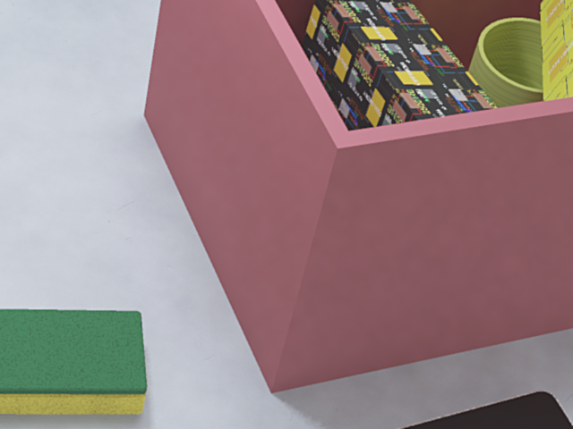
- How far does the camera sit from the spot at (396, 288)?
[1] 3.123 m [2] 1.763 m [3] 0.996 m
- 3
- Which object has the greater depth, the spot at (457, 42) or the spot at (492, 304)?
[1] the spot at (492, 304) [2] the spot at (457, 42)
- 2
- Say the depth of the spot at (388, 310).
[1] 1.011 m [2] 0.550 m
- 1
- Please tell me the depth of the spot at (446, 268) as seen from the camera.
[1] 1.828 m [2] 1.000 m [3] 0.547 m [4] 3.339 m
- 2
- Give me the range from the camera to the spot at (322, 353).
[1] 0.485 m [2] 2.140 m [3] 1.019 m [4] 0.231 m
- 3
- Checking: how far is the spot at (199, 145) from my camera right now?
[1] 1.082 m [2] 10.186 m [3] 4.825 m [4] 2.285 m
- 1
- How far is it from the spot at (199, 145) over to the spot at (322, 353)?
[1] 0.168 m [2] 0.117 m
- 1
